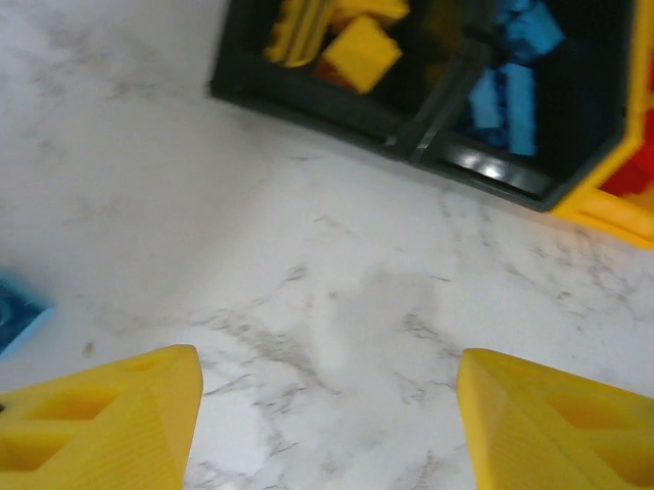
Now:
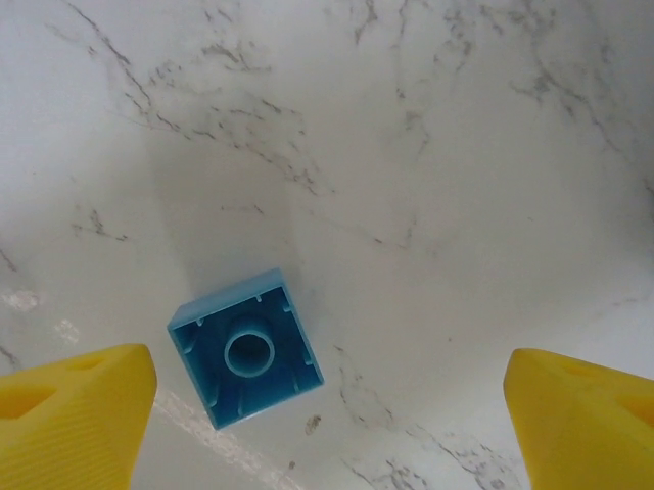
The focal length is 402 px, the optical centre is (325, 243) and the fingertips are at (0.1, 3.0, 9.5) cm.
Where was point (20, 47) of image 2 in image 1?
out of view
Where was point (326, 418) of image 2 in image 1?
[96, 341]
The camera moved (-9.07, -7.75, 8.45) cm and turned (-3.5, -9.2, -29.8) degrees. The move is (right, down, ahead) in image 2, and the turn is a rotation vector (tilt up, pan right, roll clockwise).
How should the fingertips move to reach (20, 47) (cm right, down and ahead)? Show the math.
Same point in image 1: out of view, so can't triangulate
Depth ≈ 10.6 cm
Right of the camera = (x − centre x) × depth / focal length = (20 − 325) × 10.6 / 402 = -8.0 cm
Down from the camera = (y − centre y) × depth / focal length = (47 − 243) × 10.6 / 402 = -5.2 cm
Offset = (right, down, depth) − fingertips = (-8.0, -5.2, 10.6) − (0.1, 3.0, 9.5) = (-8.1, -8.2, 1.1) cm
If I closed now, would that point be between the fingertips? no
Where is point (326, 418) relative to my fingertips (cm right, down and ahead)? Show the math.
Same point in image 1: (96, 341)
Lens distortion: small
With the camera's turn undone = (96, 341) rotated by (3.5, 9.2, 29.8) degrees = (163, 210)
Parallax in y = 210 − 418 = -208 px
Pixels from centre = 210 − 243 = -33 px
Depth = (focal length × move down − pixels from centre × move ahead) / parallax = (402 × (-7.75) − (-33) × 8.45) / (-208) = (-3115.5 − (-278.85)) / (-208) = -2836.65 / (-208) = 13.6 cm
Right of the camera = (x − centre x) × depth / focal length = (326 − 325) × 13.6 / 402 = 0.0 cm
Down from the camera = (y − centre y) × depth / focal length = (418 − 243) × 13.6 / 402 = 5.9 cm
Offset = (right, down, depth) − fingertips = (0.0, 5.9, 13.6) − (0.1, 3.0, 9.5) = (-0.1, 2.9, 4.1) cm
If I closed now, would that point be between the fingertips? no
